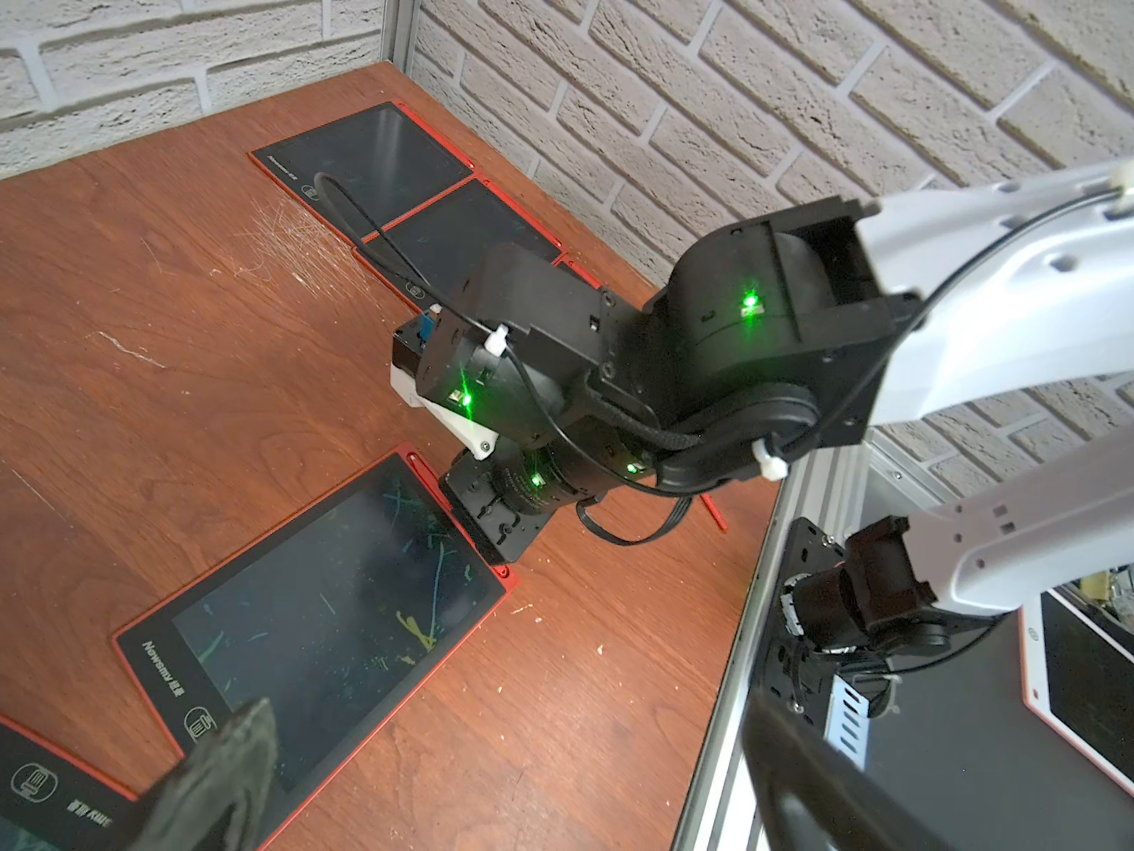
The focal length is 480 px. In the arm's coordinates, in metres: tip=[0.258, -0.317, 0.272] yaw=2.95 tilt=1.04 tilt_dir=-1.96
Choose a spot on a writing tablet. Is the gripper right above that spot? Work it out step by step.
Writing tablet: pixel (324, 611)
Where the gripper would land: (386, 735)
Error right in the image ≈ -0.050 m
Error up in the image ≈ 0.068 m
Image right, in the arm's axes = (cos(yaw), sin(yaw)) = (cos(2.95), sin(2.95)) = (-0.982, 0.190)
Image up, in the arm's axes = (-sin(yaw), cos(yaw)) = (-0.190, -0.982)
Move = error right · image right + error up · image up = -0.050 · (-0.982, 0.190) + 0.068 · (-0.190, -0.982) = (0.036, -0.076) m
Goal = tip + move = (0.258, -0.317) + (0.036, -0.076) = (0.294, -0.393) m
Length of the move = √(0.036² + (-0.076)²) = 0.084 m
Lined up (within 0.02 m)? 0.084 ≥ 0.02, so no
